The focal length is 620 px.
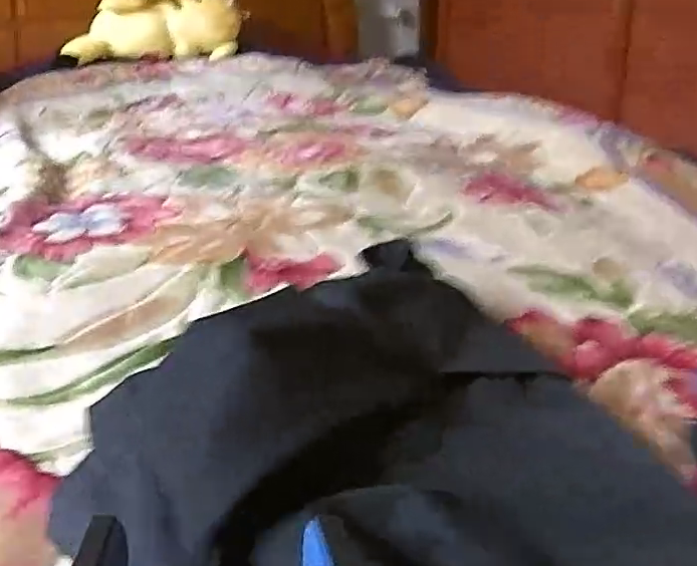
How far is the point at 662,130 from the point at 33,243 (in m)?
1.159

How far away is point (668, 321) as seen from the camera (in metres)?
0.533

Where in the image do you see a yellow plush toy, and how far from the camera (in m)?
(162, 22), 1.476 m

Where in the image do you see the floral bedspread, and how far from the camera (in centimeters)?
(132, 213), 66.6 centimeters

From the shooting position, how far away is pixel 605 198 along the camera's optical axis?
839 millimetres

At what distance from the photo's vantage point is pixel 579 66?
1.314 m

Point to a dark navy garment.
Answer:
(393, 454)

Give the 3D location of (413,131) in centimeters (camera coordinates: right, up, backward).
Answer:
(12.7, 28.2, -113.4)

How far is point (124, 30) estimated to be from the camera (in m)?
1.449

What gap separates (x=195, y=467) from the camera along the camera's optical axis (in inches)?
9.37

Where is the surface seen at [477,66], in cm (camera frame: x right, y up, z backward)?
(37.8, 60.6, -164.4)

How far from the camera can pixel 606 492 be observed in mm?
263

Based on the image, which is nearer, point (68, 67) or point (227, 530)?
point (227, 530)

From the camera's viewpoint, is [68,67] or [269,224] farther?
[68,67]

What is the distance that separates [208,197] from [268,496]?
0.549 meters

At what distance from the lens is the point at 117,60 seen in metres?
1.466

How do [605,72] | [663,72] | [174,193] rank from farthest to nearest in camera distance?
[605,72]
[663,72]
[174,193]

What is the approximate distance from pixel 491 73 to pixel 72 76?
107.6 cm

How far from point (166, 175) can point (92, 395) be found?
1.617ft

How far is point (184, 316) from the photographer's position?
47.0 centimetres
